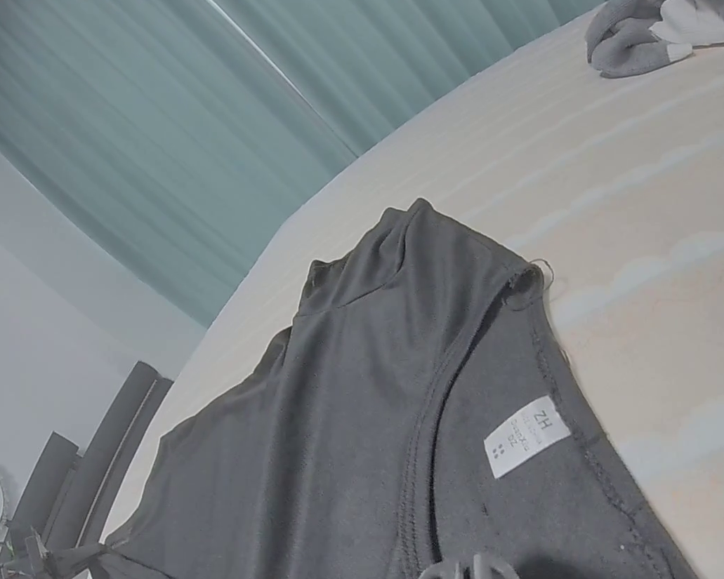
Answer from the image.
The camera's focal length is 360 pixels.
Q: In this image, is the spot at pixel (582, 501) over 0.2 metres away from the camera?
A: no
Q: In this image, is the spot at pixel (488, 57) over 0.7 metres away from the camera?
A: yes
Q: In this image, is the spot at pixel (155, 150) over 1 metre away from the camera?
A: yes
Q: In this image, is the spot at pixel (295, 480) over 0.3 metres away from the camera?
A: no
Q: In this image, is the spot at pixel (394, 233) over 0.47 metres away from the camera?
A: no
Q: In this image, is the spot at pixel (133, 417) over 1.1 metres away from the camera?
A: yes
